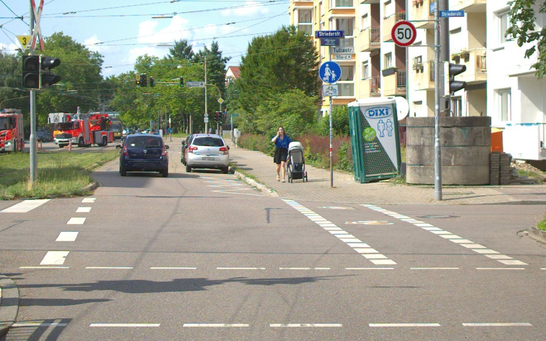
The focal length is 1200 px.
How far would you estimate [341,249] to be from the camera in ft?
50.3

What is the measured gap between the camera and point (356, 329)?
8.95m

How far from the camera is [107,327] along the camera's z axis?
353 inches

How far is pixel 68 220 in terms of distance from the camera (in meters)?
19.6

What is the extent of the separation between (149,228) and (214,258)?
4.42 metres

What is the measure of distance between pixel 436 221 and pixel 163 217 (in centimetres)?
475

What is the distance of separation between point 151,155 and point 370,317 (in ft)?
107

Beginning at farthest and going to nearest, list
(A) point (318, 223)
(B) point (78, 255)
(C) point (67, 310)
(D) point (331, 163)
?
(D) point (331, 163)
(A) point (318, 223)
(B) point (78, 255)
(C) point (67, 310)

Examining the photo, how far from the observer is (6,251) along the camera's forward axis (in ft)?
48.6

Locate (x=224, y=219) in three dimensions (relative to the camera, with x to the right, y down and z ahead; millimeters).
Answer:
(-821, 840, 20491)

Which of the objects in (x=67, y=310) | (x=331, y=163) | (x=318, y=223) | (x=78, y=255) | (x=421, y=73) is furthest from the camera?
(x=421, y=73)

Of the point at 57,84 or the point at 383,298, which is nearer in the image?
the point at 383,298

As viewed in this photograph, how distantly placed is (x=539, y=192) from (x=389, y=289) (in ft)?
58.4

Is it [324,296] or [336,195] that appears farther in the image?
[336,195]

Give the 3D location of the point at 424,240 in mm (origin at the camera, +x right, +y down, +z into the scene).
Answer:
(2112, 964, 16725)

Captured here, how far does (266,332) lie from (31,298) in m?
2.66

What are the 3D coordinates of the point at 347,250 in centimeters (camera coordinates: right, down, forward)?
(94, 100, 1513)

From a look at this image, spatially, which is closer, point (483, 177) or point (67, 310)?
point (67, 310)

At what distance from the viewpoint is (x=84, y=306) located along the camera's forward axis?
10082 mm

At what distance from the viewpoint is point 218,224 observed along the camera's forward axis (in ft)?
64.3

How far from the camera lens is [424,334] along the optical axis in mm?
8659

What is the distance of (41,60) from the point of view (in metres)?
27.2

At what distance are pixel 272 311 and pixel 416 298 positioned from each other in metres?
1.49
